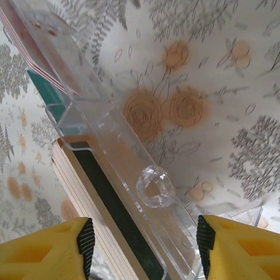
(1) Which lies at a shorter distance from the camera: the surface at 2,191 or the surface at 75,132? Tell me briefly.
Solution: The surface at 75,132, I think.
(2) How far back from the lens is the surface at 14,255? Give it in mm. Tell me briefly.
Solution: The depth is 64 millimetres.
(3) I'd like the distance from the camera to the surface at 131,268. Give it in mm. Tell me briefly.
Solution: The depth is 99 millimetres.
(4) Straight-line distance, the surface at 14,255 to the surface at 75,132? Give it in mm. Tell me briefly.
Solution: Best guess: 63 millimetres.
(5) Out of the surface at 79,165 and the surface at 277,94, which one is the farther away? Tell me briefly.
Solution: The surface at 277,94 sits farther back.
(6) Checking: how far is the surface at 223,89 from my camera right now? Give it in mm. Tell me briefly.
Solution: 152 millimetres or so.
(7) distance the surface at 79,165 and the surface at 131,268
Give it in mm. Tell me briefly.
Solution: It's about 52 millimetres.
